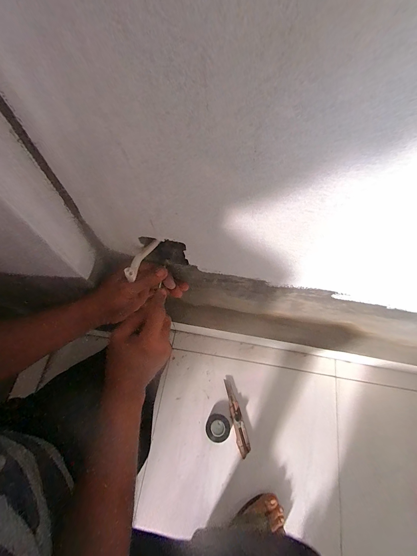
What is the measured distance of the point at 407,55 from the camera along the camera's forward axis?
13.0cm

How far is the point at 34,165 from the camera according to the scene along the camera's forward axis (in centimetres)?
24.0

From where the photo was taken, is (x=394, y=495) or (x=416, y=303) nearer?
(x=416, y=303)

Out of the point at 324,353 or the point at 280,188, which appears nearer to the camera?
the point at 280,188

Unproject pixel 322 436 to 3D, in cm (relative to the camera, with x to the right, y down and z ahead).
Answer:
(31.3, 43.4, 71.0)

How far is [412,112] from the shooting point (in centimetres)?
15.1

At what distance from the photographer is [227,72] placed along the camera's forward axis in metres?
0.149

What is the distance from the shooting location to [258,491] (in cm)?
66.2

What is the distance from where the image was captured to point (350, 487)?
2.637 ft

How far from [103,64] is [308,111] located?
0.130m

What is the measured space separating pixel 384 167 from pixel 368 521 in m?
0.976

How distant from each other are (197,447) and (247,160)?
2.422ft

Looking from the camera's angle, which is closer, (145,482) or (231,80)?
(231,80)

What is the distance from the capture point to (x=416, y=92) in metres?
0.143

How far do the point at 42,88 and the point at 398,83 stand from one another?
0.227m

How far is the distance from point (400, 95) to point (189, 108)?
0.405 ft

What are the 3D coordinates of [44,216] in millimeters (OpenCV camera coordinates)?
(-164, -62, 258)

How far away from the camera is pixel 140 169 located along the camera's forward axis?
0.749 ft

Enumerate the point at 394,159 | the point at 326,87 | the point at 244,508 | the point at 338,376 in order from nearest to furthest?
the point at 326,87, the point at 394,159, the point at 244,508, the point at 338,376

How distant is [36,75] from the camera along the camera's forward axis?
0.176m

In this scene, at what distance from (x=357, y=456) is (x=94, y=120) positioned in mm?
1132

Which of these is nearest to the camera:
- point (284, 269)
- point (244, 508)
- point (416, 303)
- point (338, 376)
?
point (284, 269)

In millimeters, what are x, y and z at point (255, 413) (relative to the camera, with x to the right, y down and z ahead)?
(131, 382, 731)
